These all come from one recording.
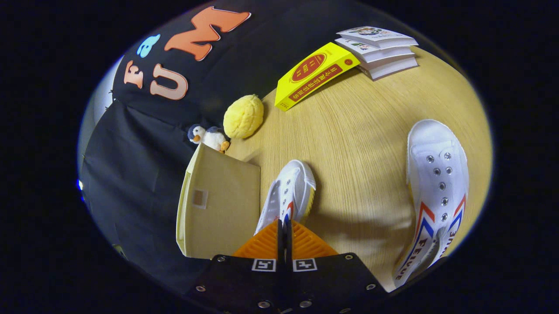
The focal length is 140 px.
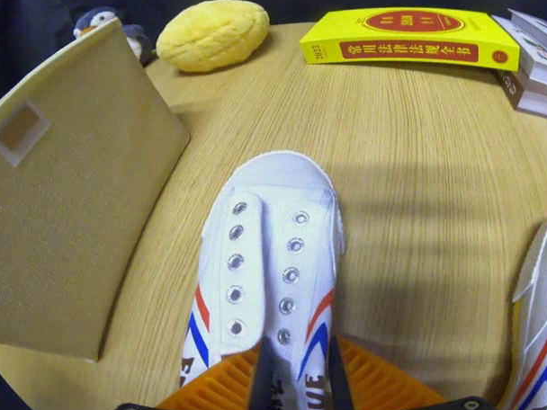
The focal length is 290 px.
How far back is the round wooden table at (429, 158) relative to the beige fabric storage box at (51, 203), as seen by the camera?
The range offset of the round wooden table at (429, 158) beyond the beige fabric storage box at (51, 203) is 6.1 centimetres.
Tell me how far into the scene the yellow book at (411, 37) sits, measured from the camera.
Looking through the camera, the yellow book at (411, 37) is about 25.4 centimetres away.
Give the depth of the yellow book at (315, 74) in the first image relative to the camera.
The yellow book at (315, 74) in the first image is at a depth of 26.3 centimetres.
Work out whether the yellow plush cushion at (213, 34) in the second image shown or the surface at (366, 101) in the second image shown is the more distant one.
Between the surface at (366, 101) in the second image shown and the yellow plush cushion at (213, 34) in the second image shown, the one that lies farther from the camera is the yellow plush cushion at (213, 34) in the second image shown.
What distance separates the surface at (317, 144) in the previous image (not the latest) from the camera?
The depth of the surface at (317, 144) in the previous image (not the latest) is 26.3 centimetres.
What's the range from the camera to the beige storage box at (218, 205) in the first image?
The estimated depth of the beige storage box at (218, 205) in the first image from the camera is 23.4 centimetres.
